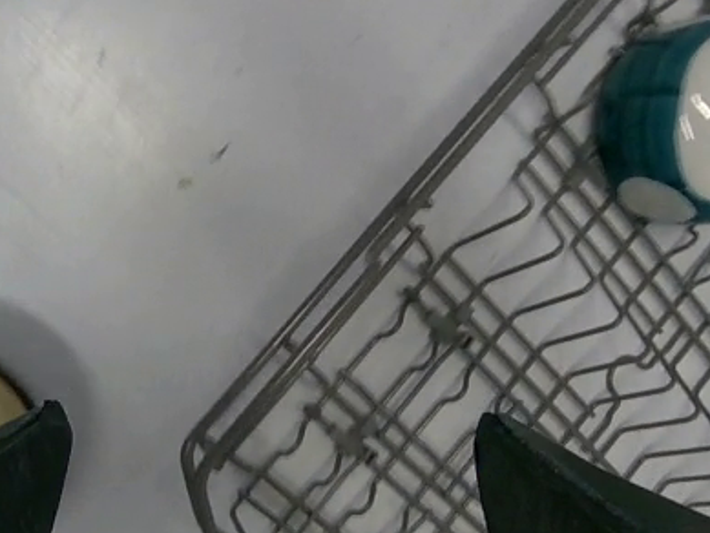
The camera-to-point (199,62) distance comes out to 350 mm.
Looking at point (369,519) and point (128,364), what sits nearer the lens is point (128,364).
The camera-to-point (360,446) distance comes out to 393 mm.
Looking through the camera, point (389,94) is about 388 mm away.
